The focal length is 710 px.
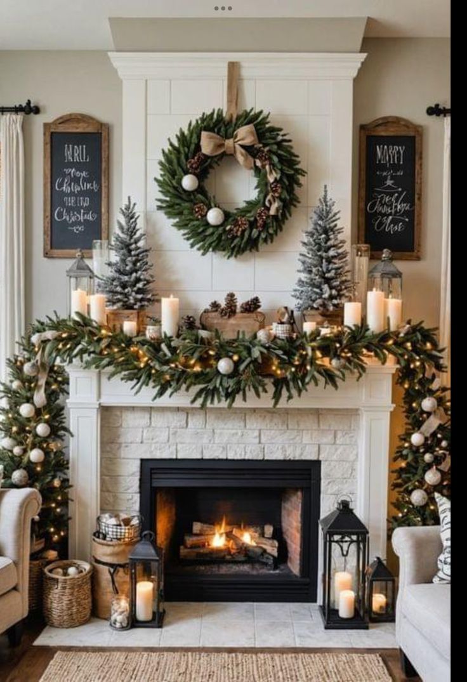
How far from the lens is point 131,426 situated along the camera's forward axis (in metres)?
3.85

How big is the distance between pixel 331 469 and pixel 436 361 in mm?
803

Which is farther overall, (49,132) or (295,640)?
(49,132)

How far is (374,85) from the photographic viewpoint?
13.2 feet

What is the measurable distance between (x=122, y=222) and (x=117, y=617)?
2.08 m

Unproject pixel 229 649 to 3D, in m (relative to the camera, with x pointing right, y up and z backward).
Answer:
(-0.02, -1.43, -3.30)

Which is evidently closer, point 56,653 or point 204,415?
point 56,653

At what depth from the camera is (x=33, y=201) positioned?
163 inches

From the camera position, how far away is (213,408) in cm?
382

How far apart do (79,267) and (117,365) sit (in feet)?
2.01

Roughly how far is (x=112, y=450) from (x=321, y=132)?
81.7 inches

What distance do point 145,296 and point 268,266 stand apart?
0.70 m

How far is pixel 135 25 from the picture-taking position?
12.4 ft

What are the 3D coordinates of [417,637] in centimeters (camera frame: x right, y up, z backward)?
(74, -119, -286)

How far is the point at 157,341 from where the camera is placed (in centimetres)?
357

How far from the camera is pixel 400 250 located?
4.04 meters

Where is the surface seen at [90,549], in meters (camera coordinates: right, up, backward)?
(-0.76, -1.11, -3.79)

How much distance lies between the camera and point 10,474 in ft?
11.9

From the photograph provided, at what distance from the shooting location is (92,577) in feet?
12.0

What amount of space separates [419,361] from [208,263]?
4.09ft
